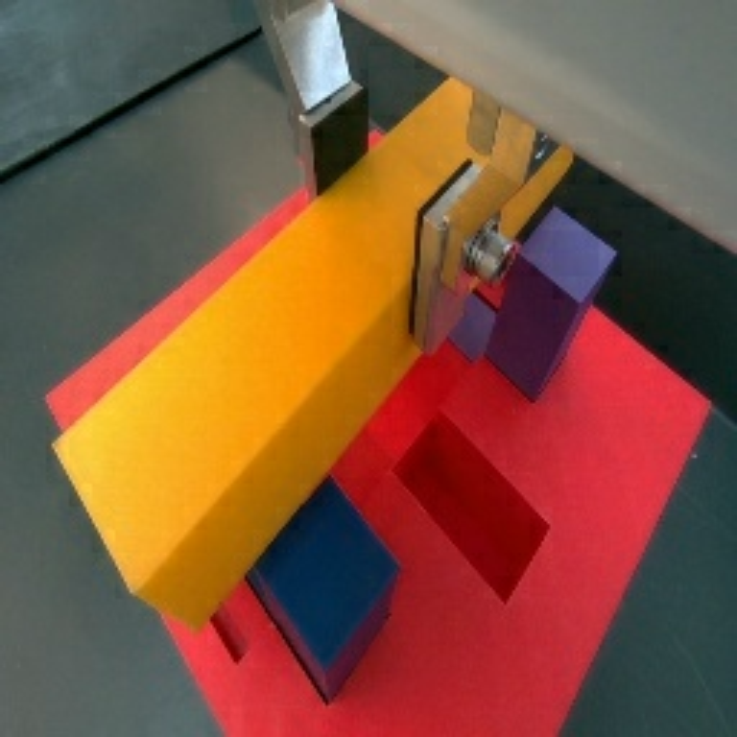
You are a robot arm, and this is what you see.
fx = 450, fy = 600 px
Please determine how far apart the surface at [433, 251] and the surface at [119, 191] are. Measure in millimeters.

330 millimeters

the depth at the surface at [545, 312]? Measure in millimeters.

185 millimeters

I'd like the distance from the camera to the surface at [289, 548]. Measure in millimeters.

130 millimeters

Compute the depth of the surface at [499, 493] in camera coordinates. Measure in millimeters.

208 millimeters

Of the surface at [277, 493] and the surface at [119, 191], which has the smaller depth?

the surface at [277, 493]

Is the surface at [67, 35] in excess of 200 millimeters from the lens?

yes

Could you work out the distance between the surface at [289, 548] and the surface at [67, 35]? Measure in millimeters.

408 millimeters

